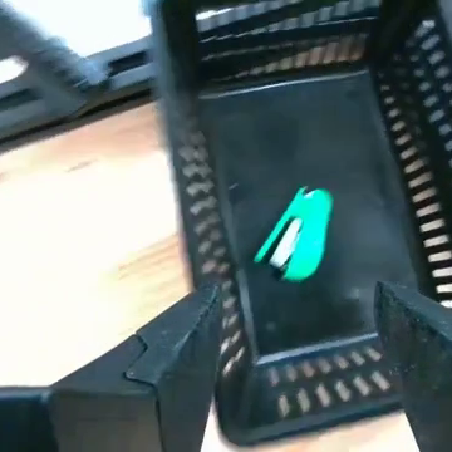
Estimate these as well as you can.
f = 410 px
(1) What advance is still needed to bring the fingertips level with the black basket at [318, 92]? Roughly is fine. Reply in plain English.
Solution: Along the tool axis, the black basket at [318, 92] sits beyond the tool tip by 11 centimetres.
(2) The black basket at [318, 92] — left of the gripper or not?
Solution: no
